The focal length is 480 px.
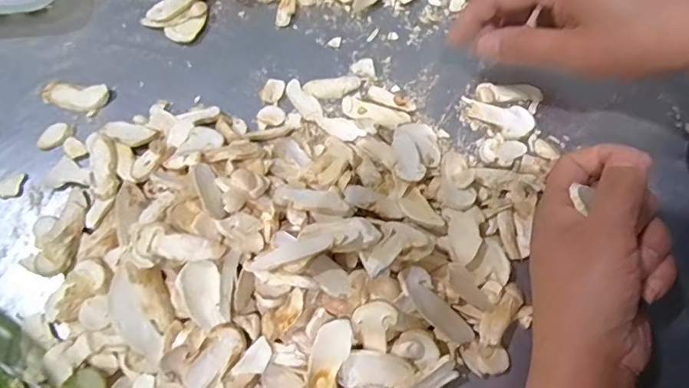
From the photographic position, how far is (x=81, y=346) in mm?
288

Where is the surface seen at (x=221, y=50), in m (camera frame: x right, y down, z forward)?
(-0.099, -0.115, 0.382)

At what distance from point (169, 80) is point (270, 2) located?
0.348 feet

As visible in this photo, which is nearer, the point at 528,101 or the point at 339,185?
the point at 339,185

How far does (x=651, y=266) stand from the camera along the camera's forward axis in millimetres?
262

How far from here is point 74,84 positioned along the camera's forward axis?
0.366 meters

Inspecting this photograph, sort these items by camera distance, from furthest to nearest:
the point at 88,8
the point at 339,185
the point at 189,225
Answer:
the point at 88,8 → the point at 339,185 → the point at 189,225

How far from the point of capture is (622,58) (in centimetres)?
27.3

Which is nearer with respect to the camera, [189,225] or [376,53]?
[189,225]

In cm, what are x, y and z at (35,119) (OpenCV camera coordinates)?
(-23.4, -5.7, 36.2)

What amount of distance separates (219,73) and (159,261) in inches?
6.59

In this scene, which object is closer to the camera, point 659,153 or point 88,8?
point 659,153

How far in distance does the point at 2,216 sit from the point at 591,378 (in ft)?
1.255

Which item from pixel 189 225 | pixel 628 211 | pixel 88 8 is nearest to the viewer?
pixel 628 211

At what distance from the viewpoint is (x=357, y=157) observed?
1.090 ft

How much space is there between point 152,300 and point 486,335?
20.0 centimetres

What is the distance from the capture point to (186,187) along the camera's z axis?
28.6 cm

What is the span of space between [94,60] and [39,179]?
0.345ft

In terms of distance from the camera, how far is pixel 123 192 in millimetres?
315

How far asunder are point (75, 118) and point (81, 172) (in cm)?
5.5

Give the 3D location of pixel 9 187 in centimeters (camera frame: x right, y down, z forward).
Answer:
(-24.0, -0.5, 34.2)

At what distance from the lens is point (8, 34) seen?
1.274 ft

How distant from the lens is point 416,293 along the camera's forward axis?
0.905 feet
